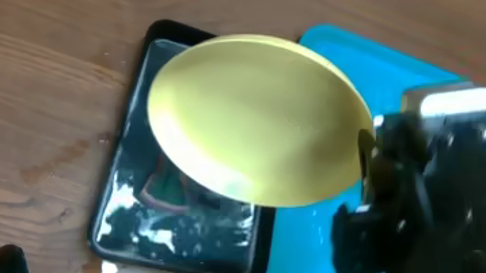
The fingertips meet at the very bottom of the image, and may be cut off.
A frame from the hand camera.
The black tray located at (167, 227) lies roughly 39.2 cm from the fingertips.
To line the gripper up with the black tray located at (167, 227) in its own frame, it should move 8.0 cm to the left and 24.2 cm down.
